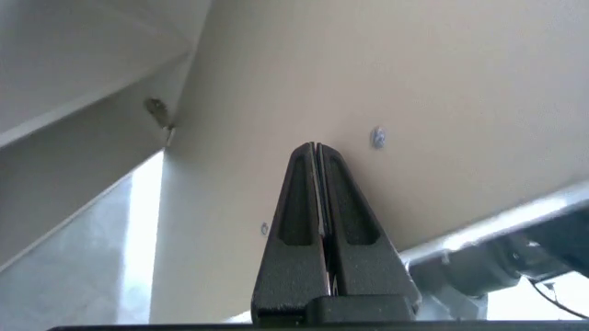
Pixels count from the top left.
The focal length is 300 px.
**Question:** What is the Euclidean distance between the spot at pixel (40,260) and the spot at pixel (24,307), in meters?
**Answer:** 0.07 metres

**Question:** What's the distance from my viewpoint to the spot at pixel (64,298), in meters?
**Answer:** 0.51 metres

**Question:** Range to the spot at pixel (24,307), in meters?
**Answer:** 0.47 metres

**Question:** What's the distance from my viewpoint to the spot at pixel (40,260), in meters?
**Answer:** 0.51 metres

**Question:** Estimate depth: the spot at pixel (53,266). In meters, please.
**Answer:** 0.51 metres

**Question:** Checking: how far is the spot at pixel (57,249) from my camera right now, in meters?
**Answer:** 0.53 metres

**Question:** Quick one: depth of the spot at pixel (68,301), in meters?
**Answer:** 0.51 metres

